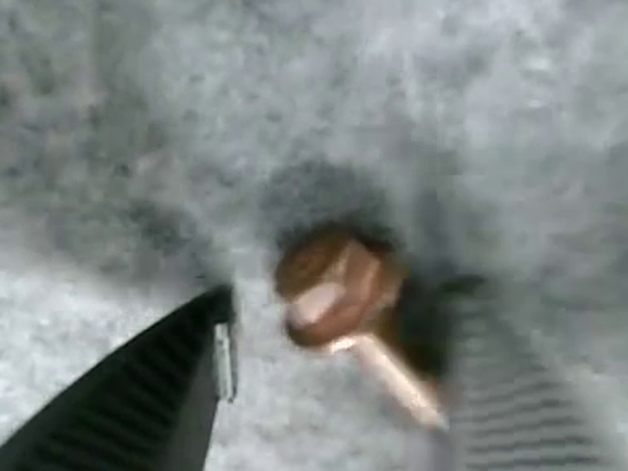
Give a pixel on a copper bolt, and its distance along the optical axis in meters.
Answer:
[336,291], 0.119 meters

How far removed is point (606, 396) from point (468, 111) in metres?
0.06

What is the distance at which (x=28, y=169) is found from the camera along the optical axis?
4.64 inches

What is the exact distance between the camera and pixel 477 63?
0.352 feet

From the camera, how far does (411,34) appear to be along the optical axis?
0.10m

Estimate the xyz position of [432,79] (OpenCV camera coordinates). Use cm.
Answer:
(1.8, -2.3, 10.9)

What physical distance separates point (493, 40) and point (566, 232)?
0.04 metres

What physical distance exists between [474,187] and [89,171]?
6.3 cm

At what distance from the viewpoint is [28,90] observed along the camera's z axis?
0.11 meters

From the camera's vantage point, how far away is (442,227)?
122mm

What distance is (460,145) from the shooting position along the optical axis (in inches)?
4.50

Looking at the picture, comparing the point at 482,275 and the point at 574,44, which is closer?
the point at 574,44

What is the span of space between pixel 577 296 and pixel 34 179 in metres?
0.09

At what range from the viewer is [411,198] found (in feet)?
0.39

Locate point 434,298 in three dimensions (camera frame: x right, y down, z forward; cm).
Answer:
(2.1, 1.1, 13.0)

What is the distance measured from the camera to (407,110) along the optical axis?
0.366ft
